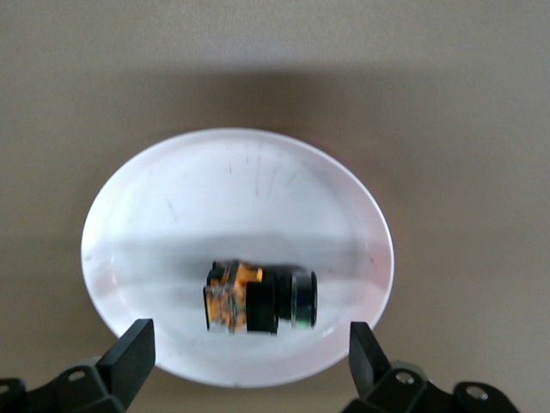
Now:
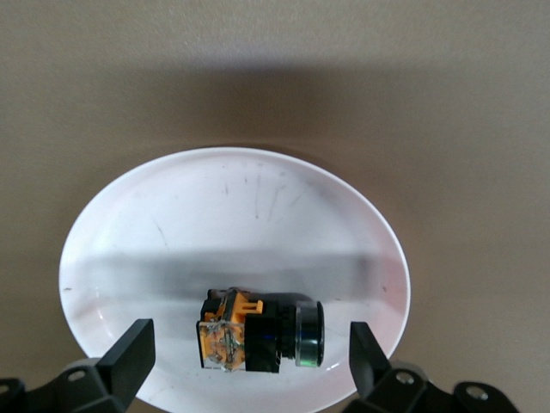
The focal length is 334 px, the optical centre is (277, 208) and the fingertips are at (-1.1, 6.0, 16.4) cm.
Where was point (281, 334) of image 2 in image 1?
[278, 299]
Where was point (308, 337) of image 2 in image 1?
[303, 302]
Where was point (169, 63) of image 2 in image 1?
[180, 55]
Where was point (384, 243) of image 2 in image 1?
[371, 219]
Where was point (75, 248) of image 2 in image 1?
[95, 222]
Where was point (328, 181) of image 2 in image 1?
[321, 161]
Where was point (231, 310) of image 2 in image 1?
[234, 278]
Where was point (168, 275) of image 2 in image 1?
[177, 248]
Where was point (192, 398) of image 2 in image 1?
[197, 362]
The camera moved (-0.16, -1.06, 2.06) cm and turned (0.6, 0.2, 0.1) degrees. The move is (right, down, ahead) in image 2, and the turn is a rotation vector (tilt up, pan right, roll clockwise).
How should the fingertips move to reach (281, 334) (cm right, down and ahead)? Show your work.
Same point in image 1: (278, 299)
Lens distortion: small
Without the rotation = (278, 299) rotated by (-0.6, -0.2, -0.1) degrees = (277, 303)
Parallax in y = 303 - 334 = -31 px
Pixels from centre = 303 - 208 = 95 px
Depth = (focal length * move down - pixels from centre * move ahead) / parallax = (334 * (-1.06) - 95 * 2.06) / (-31) = (-354.04 - 195.7) / (-31) = -549.74 / (-31) = 17.7 cm
Right of the camera = (x - centre x) * depth / focal length = (281 - 277) * 17.7 / 334 = 0.2 cm
Down from the camera = (y - centre y) * depth / focal length = (334 - 208) * 17.7 / 334 = 6.7 cm
From the fingertips = (right, down, depth) - fingertips = (0.2, 6.7, 17.7) - (-1.1, 6.0, 16.4) = (1.3, 0.7, 1.3) cm
If I closed now, would that point be between the fingertips? maybe
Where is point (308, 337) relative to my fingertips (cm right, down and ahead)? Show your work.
Same point in image 1: (303, 302)
Lens distortion: small
Without the rotation = (303, 302) rotated by (-0.6, -0.2, -0.1) degrees = (302, 306)
Parallax in y = 306 - 337 = -31 px
Pixels from centre = 306 - 208 = 98 px
Depth = (focal length * move down - pixels from centre * move ahead) / parallax = (334 * (-1.06) - 98 * 2.06) / (-31) = (-354.04 - 201.88) / (-31) = -555.92 / (-31) = 17.9 cm
Right of the camera = (x - centre x) * depth / focal length = (308 - 277) * 17.9 / 334 = 1.7 cm
Down from the camera = (y - centre y) * depth / focal length = (337 - 208) * 17.9 / 334 = 6.9 cm
From the fingertips = (right, down, depth) - fingertips = (1.7, 6.9, 17.9) - (-1.1, 6.0, 16.4) = (2.8, 0.9, 1.5) cm
If I closed now, would that point be between the fingertips? maybe
